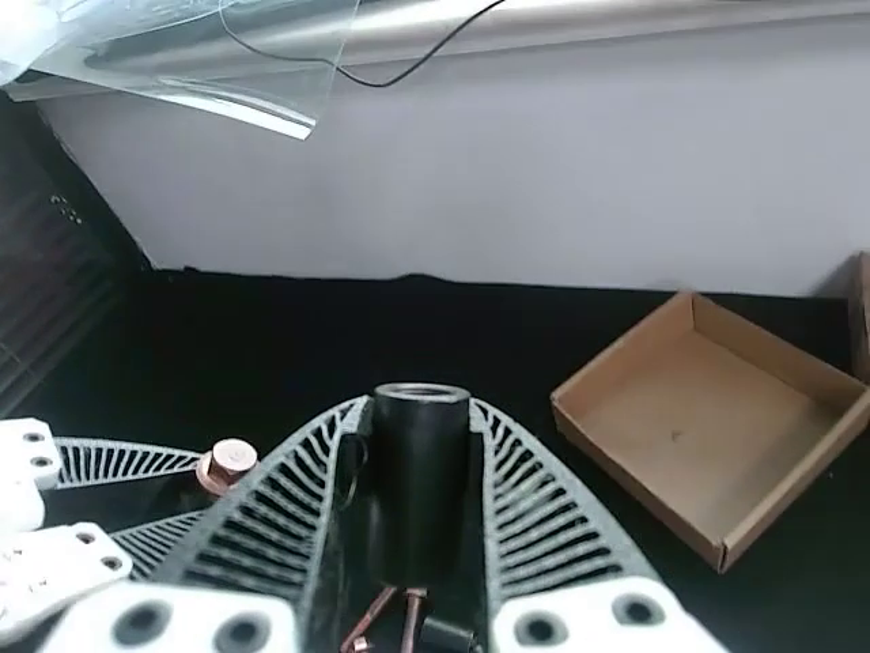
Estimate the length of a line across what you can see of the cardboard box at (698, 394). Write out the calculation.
Actual span ≈ 16.4 cm
Opposite edges: (631, 329), (800, 493)
Apparent span = √((800 − 631)² + (493 − 329)²) = 235 px
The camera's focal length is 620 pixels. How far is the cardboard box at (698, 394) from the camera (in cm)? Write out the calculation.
Distance from the camera = focal length × actual span ÷ apparent span = 620 × 16.4 ÷ 235 = 43.3 cm
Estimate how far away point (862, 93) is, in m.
0.400
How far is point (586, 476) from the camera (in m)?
0.457
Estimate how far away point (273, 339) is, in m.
0.661
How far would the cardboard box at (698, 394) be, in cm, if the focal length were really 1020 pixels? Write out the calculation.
Distance from the camera = focal length × actual span ÷ apparent span = 1020 × 16.4 ÷ 235 = 71.2 cm
